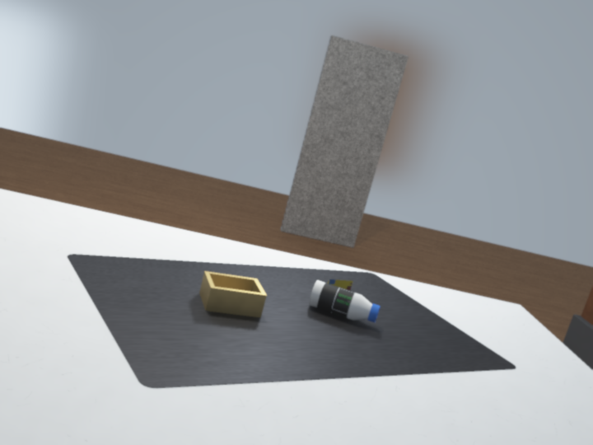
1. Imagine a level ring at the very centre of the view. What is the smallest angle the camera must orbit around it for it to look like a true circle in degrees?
77
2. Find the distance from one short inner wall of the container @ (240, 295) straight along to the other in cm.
8
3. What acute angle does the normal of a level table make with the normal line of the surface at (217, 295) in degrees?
90
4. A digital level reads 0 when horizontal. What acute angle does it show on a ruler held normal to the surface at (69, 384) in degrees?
90
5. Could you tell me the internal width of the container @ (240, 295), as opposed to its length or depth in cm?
6
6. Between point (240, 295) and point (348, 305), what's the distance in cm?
20
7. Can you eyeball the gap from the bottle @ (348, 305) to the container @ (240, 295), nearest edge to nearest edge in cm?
10
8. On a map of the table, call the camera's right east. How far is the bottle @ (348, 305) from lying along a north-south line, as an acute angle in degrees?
78
